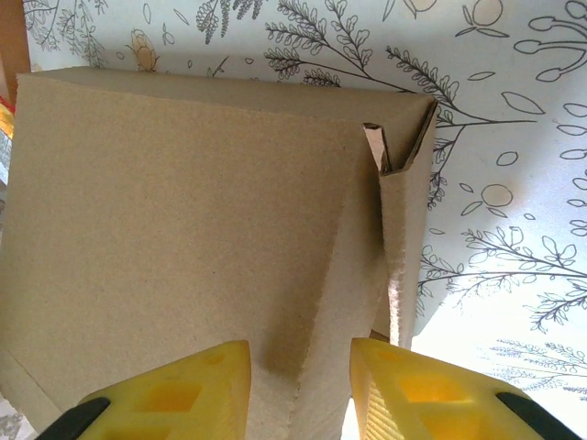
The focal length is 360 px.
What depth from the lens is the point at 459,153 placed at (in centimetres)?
11.4

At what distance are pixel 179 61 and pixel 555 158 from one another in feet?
0.50

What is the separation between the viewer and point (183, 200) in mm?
111

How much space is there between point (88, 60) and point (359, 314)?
0.21m

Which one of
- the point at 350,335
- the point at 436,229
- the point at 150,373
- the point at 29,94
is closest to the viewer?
the point at 150,373

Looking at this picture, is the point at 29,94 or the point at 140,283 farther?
the point at 29,94

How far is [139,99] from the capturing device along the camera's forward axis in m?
0.12

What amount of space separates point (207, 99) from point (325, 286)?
0.07m

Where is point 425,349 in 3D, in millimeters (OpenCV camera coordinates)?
(68, 69, 189)

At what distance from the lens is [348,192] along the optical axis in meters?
0.08

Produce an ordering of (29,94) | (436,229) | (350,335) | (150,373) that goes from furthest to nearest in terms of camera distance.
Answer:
1. (29,94)
2. (436,229)
3. (350,335)
4. (150,373)

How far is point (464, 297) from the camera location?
0.15 metres

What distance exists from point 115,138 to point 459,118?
11.8 cm

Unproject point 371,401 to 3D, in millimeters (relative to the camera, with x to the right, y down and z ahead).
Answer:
(15, 36, 70)

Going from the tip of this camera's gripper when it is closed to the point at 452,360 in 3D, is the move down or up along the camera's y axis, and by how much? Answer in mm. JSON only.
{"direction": "down", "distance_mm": 36}

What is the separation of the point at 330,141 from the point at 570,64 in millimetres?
61

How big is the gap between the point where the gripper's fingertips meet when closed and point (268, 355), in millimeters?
9

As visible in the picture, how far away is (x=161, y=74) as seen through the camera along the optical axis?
16.8 cm

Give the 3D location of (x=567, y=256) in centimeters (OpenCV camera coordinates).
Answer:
(8.7, 1.2, 11.4)

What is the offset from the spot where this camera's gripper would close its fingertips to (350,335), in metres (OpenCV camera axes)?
(0.016, 0.001, 0.018)

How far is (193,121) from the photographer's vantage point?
0.11 m

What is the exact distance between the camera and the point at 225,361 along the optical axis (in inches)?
3.04

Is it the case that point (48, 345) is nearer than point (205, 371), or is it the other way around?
point (205, 371)

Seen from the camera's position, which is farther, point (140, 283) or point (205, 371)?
point (140, 283)

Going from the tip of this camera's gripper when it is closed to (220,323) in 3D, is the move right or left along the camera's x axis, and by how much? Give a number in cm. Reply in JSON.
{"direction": "left", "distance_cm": 2.3}

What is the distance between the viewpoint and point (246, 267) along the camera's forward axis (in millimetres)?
98

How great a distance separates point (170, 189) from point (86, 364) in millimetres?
96
